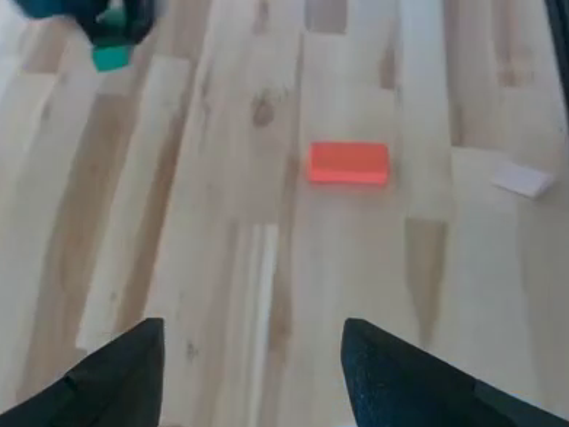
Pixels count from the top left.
Must the end effector translate rightward to align with the block at pixel 347,162?
(A) Yes
(B) No
(A) Yes

Along the approach vector, what's the offset from the TCP to the block at pixel 347,162?
(A) 44.0 in
(B) 5.3 in
(C) 21.7 in
(D) 10.7 in
(D) 10.7 in

